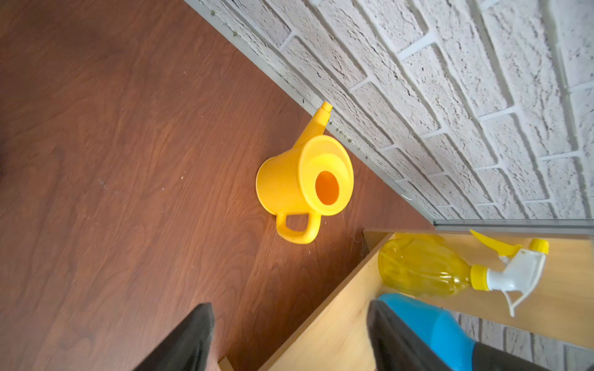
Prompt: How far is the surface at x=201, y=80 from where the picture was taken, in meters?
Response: around 0.304 m

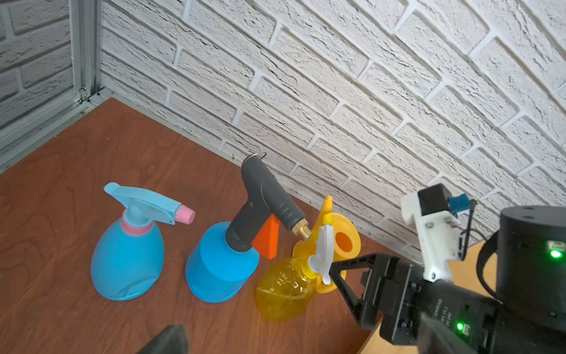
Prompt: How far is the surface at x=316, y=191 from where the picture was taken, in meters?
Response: around 0.697 m

